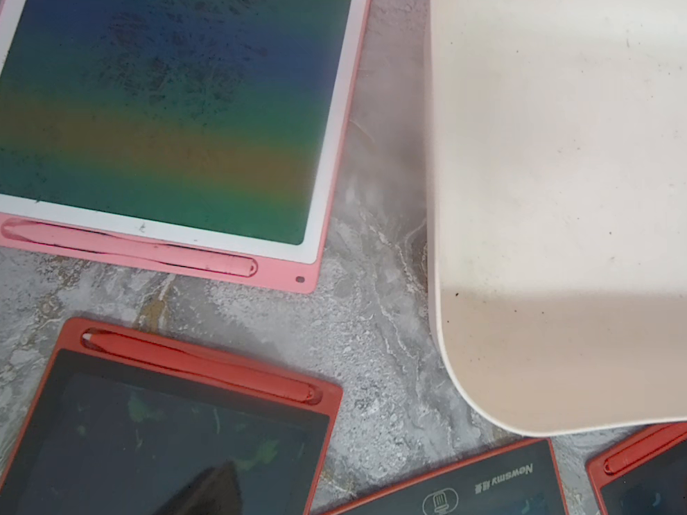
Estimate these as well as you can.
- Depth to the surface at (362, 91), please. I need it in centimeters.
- 29.2cm
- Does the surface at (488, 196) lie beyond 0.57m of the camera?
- no
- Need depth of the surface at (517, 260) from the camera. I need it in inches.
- 10.8in
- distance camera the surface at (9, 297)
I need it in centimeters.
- 29.0cm
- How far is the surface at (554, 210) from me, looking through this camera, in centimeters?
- 27.5cm
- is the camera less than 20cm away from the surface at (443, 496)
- no
